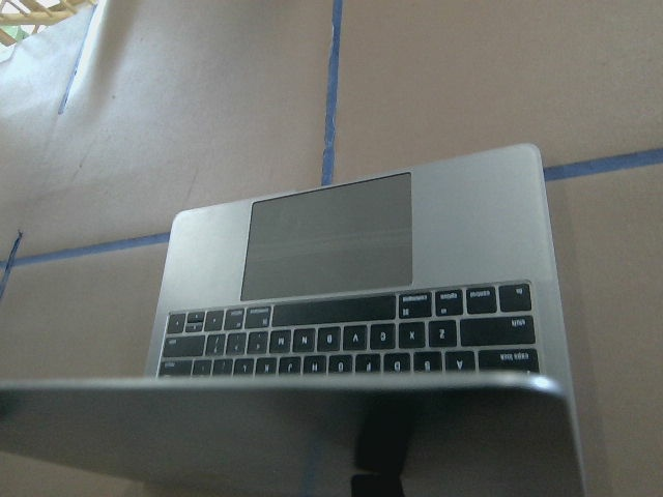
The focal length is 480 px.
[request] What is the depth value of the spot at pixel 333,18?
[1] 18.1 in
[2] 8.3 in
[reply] 1
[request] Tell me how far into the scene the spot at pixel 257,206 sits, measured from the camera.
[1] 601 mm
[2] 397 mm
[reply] 2
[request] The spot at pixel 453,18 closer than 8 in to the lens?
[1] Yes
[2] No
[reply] 2
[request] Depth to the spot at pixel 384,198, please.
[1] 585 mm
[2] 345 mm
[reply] 2
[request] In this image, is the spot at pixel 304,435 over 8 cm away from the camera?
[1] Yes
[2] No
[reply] 1
